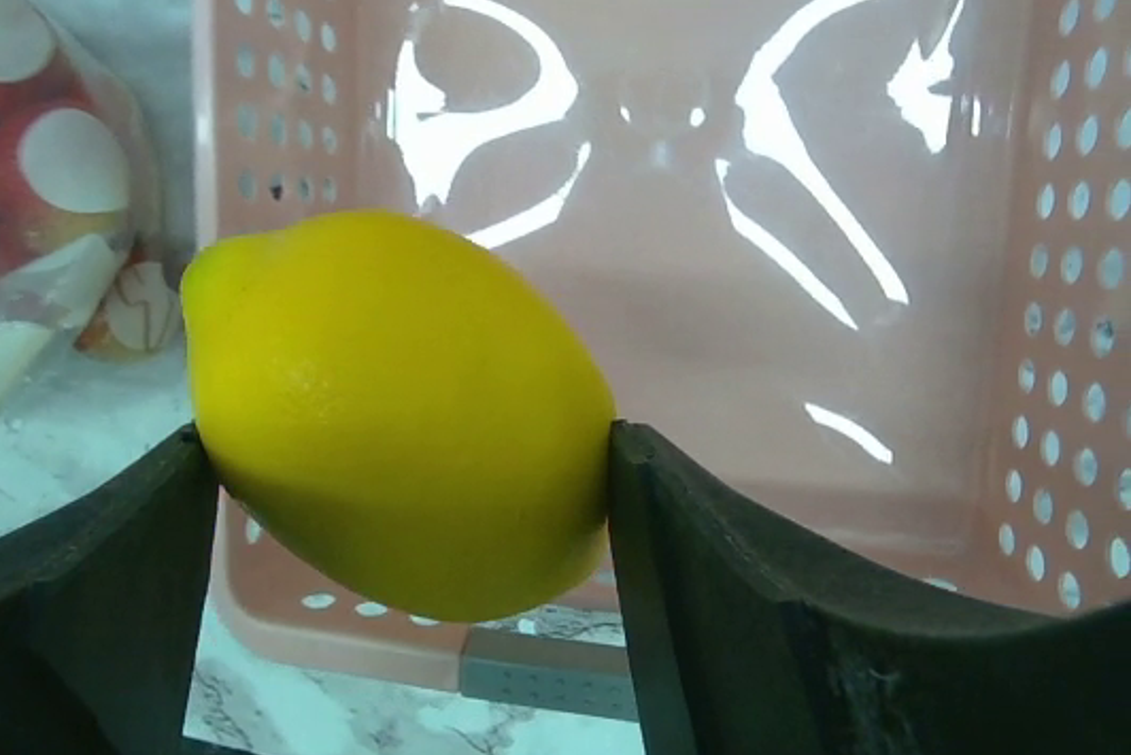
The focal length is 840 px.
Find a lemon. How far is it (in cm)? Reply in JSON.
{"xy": [404, 411], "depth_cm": 12.0}
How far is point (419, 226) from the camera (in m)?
0.135
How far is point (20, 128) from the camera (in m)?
0.202
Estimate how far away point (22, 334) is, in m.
0.197
